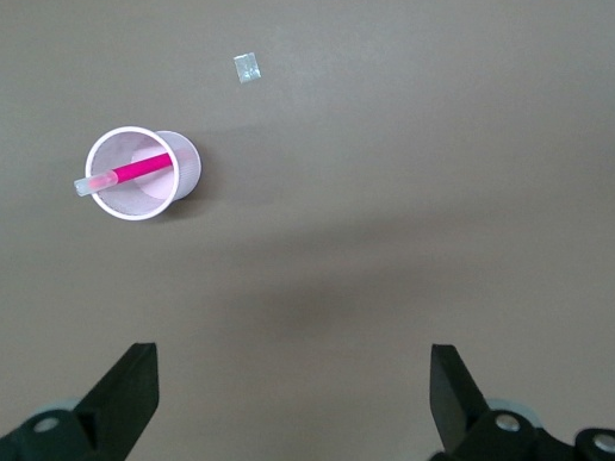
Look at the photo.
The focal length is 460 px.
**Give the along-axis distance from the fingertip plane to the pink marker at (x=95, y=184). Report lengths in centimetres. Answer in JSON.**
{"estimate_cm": 27.2}

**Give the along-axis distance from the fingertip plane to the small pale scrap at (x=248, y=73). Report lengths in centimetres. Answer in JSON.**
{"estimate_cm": 37.1}

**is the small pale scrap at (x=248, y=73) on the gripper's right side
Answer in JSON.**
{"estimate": false}

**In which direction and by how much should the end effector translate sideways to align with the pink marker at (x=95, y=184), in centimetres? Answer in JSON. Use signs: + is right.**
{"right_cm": -20.6}

